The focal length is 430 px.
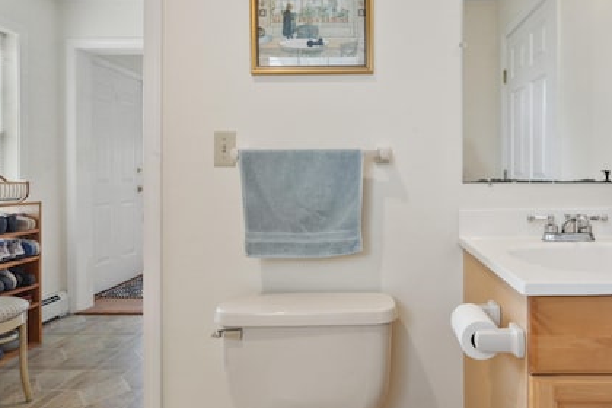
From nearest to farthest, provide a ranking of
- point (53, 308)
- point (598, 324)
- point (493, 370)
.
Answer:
point (598, 324) < point (493, 370) < point (53, 308)

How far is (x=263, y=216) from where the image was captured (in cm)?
139

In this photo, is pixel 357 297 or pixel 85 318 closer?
pixel 357 297

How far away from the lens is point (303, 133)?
142 centimetres

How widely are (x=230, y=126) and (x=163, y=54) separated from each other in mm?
316

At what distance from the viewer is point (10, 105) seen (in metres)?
3.14

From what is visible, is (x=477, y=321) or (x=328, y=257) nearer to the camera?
(x=477, y=321)

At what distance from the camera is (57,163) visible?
346cm

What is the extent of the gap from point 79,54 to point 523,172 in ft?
11.1

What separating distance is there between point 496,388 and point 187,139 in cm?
116

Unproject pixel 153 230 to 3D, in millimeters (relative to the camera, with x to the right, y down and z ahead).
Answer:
(-480, 81, 1492)

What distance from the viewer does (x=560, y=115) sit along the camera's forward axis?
129cm

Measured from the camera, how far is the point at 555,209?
1.33 m

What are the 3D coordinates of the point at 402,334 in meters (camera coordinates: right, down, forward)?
(0.32, 0.43, 1.42)

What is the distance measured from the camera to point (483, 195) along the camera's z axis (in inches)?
53.6

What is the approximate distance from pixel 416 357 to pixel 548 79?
3.32 feet

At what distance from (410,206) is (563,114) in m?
0.59

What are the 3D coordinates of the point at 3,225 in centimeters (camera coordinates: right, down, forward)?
(-171, 11, 278)

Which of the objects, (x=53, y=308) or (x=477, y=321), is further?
(x=53, y=308)

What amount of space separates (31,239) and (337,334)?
2582mm

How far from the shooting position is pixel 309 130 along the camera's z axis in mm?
1414

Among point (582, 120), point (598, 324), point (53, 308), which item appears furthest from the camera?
point (53, 308)

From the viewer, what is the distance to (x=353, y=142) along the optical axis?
140 centimetres
